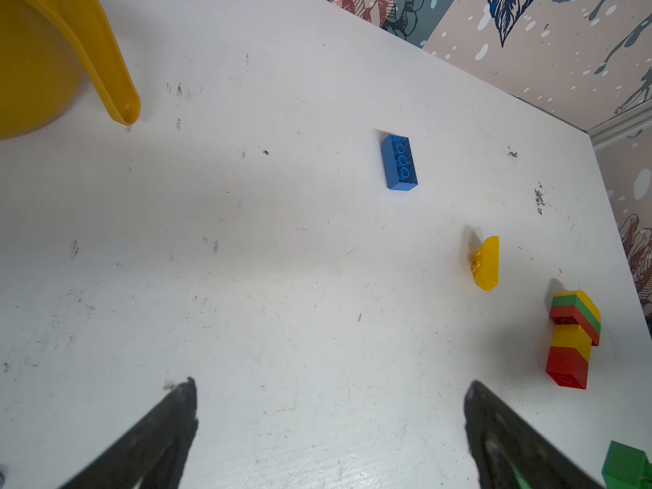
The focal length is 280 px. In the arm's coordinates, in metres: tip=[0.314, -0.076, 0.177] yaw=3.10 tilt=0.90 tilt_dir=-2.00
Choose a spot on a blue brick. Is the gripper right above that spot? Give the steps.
Blue brick: pixel (397, 151)
Going straight down, the gripper lands at: (246, 364)
Error right in the image ~ 0.159 m
Error up in the image ~ 0.232 m
Image right, in the arm's axes = (cos(yaw), sin(yaw)) = (cos(3.10), sin(3.10)) = (-0.999, 0.042)
Image up, in the arm's axes = (-sin(yaw), cos(yaw)) = (-0.042, -0.999)
Move = error right * image right + error up * image up = 0.159 * (-0.999, 0.042) + 0.232 * (-0.042, -0.999) = (-0.169, -0.225) m
Goal = tip + move = (0.314, -0.076) + (-0.169, -0.225) = (0.145, -0.301) m
Length of the move = sqrt((-0.169)**2 + (-0.225)**2) = 0.281 m
Lined up (within 0.02 m)? 0.281 >= 0.02, so no
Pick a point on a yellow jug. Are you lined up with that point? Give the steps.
Yellow jug: pixel (19, 49)
Going straight down, the gripper lands at: (246, 364)
Error right in the image ~ -0.159 m
Error up in the image ~ 0.167 m
Image right, in the arm's axes = (cos(yaw), sin(yaw)) = (cos(3.10), sin(3.10)) = (-0.999, 0.042)
Image up, in the arm's axes = (-sin(yaw), cos(yaw)) = (-0.042, -0.999)
Move = error right * image right + error up * image up = -0.159 * (-0.999, 0.042) + 0.167 * (-0.042, -0.999) = (0.152, -0.174) m
Goal = tip + move = (0.314, -0.076) + (0.152, -0.174) = (0.466, -0.250) m
Length of the move = sqrt(0.152**2 + (-0.174)**2) = 0.231 m
Lined up (within 0.02 m)? 0.231 >= 0.02, so no
